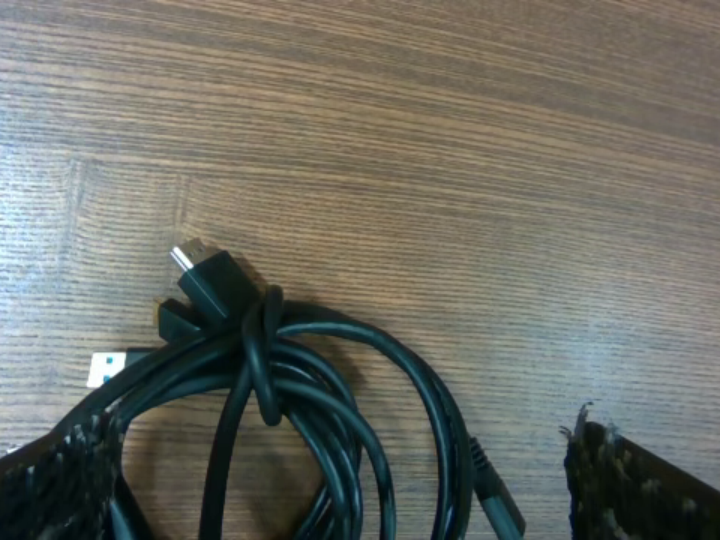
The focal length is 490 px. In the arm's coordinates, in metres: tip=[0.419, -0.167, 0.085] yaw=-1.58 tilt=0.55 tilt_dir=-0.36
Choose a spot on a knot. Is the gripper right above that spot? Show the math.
Knot: at (261, 321)
Spot straight below the gripper: (307, 387)
Error right in the picture ≈ -0.014 m
Error up in the picture ≈ 0.021 m
Picture right, in the arm's axes = (cos(yaw), sin(yaw)) = (cos(-1.58), sin(-1.58)) = (-0.009, -1.000)
Picture up, in the arm's axes = (-sin(yaw), cos(yaw)) = (1.000, -0.009)
Move = error right · picture right + error up · picture up = -0.014 · (-0.009, -1.000) + 0.021 · (1.000, -0.009) = (0.021, 0.014) m
Goal = tip + move = (0.419, -0.167) + (0.021, 0.014) = (0.440, -0.153) m
Length of the move = √(0.021² + 0.014²) = 0.025 m
Lined up (within 0.02 m)? 0.025 ≥ 0.02, so no
